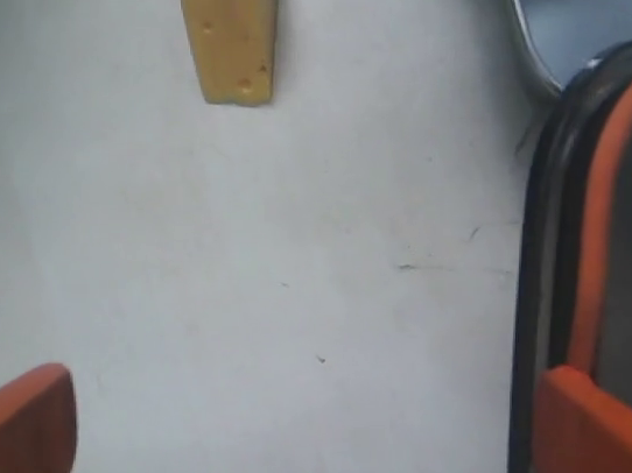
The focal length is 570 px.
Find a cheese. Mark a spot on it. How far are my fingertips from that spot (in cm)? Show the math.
Where the fingertips would meet: at (309, 407), depth ≈ 12.0 cm
Cheese: at (231, 48), depth ≈ 25.0 cm
Ahead = object depth - fingertip depth = 25.0 - 12.0 = 13.0 cm
Right of the fingertips ≈ -3.4 cm
Down from the fingertips ≈ -12.2 cm
Straight-line distance = √(ahead² + right² + down²) = √(13.0² + (-3.4)² + (-12.2)²) = 18.1 cm
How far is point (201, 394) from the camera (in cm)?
27.8
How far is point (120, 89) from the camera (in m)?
0.277
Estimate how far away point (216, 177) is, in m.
0.272
